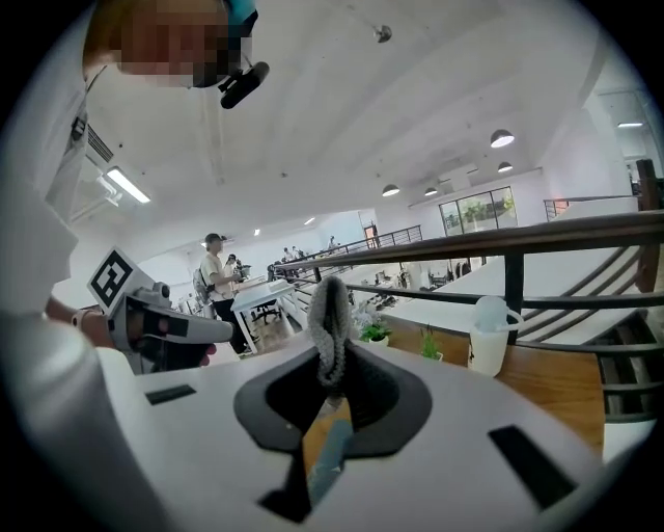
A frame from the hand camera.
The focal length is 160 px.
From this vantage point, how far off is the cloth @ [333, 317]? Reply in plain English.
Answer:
The estimated depth of the cloth @ [333, 317] from the camera is 0.10 m.
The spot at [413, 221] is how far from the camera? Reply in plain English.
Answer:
The spot at [413, 221] appears at a camera distance of 5.69 m.
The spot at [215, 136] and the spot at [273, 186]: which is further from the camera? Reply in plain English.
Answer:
Of the spot at [215, 136] and the spot at [273, 186], the more remote from the camera is the spot at [273, 186].
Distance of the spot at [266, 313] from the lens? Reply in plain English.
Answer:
Judging by eye, the spot at [266, 313] is 3.07 m from the camera.
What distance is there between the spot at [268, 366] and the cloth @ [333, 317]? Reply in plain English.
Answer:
The cloth @ [333, 317] lies at a distance from the spot at [268, 366] of about 0.05 m.
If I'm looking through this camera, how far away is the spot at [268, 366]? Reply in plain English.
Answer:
The estimated depth of the spot at [268, 366] from the camera is 0.07 m.
